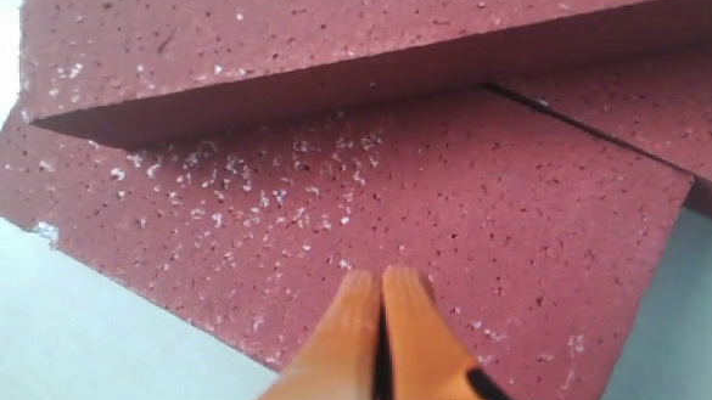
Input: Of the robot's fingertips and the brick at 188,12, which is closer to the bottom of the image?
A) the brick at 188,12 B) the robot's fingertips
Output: B
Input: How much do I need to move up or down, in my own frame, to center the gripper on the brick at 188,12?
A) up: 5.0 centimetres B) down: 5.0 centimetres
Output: A
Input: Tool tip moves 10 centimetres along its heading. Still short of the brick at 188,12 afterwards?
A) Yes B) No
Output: B
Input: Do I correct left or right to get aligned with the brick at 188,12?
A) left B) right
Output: A
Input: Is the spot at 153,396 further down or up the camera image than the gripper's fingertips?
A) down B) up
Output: A
